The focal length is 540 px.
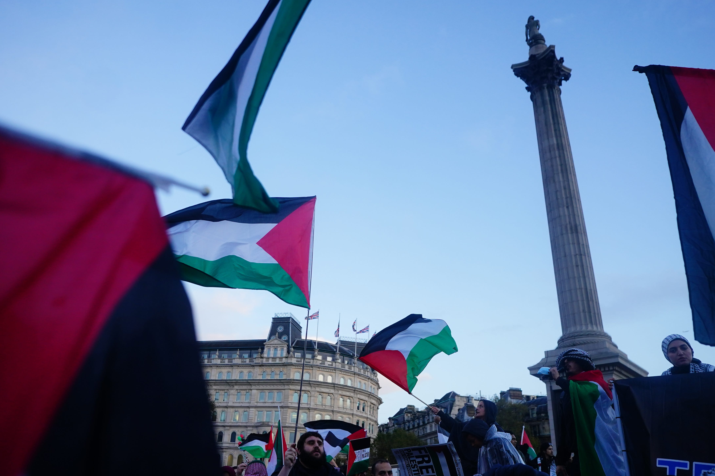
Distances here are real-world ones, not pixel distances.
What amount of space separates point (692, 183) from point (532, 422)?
8124cm

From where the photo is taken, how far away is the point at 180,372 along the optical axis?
1.76 m

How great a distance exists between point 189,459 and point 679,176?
171 inches

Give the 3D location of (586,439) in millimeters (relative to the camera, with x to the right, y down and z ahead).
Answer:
(2356, 2079, 5533)

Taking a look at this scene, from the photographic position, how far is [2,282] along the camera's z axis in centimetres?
168

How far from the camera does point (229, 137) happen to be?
3.63 meters

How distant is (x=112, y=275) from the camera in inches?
74.3

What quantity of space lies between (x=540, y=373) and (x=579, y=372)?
8.21 meters

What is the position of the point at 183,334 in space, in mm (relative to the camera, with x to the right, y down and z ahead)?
(-598, 332, 1845)

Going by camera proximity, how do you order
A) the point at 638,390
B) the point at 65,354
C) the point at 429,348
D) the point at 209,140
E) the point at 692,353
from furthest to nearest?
the point at 429,348, the point at 692,353, the point at 638,390, the point at 209,140, the point at 65,354

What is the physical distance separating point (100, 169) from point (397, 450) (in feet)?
18.9

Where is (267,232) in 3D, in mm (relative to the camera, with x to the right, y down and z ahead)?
(-1140, -71, 6812)

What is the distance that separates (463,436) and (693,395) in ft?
11.1

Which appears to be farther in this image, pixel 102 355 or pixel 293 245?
pixel 293 245

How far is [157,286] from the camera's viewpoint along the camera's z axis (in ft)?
6.31

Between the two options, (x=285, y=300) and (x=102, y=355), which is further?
(x=285, y=300)

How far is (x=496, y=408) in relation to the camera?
24.4 ft

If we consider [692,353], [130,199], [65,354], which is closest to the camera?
[65,354]

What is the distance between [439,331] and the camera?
10.1 m

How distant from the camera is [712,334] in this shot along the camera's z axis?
3851mm

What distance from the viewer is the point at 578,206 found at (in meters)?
26.7

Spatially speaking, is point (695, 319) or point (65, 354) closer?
point (65, 354)

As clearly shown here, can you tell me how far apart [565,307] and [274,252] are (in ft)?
69.6
